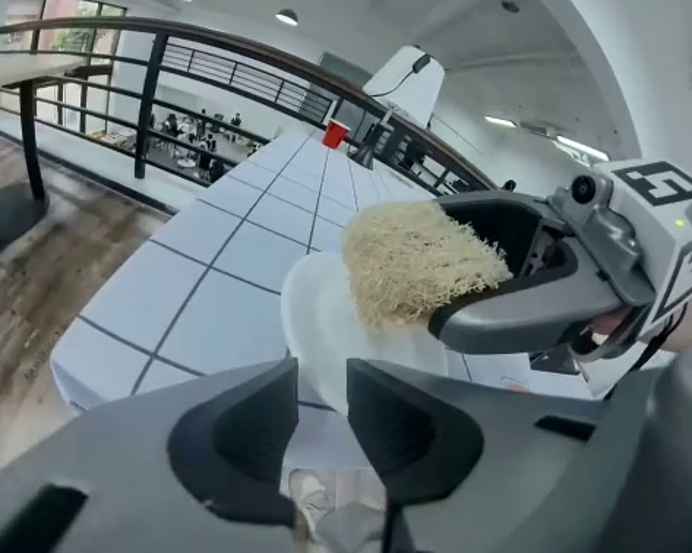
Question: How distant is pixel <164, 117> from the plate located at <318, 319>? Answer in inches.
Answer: 352.9 inches

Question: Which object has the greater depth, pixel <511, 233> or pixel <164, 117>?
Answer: Pixel <164, 117>

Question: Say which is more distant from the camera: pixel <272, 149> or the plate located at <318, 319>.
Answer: Pixel <272, 149>

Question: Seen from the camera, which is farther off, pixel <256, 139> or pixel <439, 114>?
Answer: Pixel <439, 114>

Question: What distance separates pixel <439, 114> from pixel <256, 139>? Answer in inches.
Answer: 272.6 inches

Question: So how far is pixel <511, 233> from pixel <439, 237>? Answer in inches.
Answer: 3.3 inches

